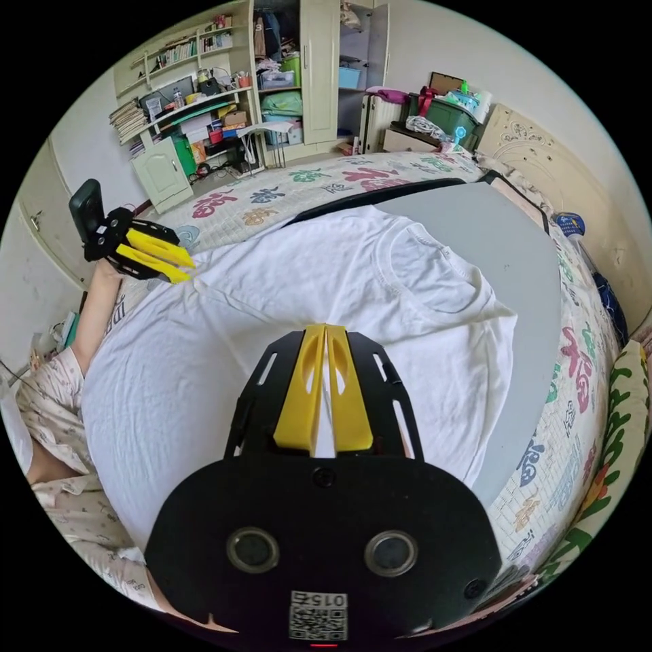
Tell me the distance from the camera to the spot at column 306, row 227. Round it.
27cm, roughly.
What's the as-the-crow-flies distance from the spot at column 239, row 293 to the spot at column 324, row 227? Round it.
Best guess: 16cm.
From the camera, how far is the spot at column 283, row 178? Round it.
43cm from the camera.
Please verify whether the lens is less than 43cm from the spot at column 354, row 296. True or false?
true
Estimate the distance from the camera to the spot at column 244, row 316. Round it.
The spot at column 244, row 316 sits about 21cm away.
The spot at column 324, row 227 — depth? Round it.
27cm.
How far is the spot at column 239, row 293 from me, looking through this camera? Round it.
It's 22cm away.
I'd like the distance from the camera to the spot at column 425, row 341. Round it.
Roughly 19cm.
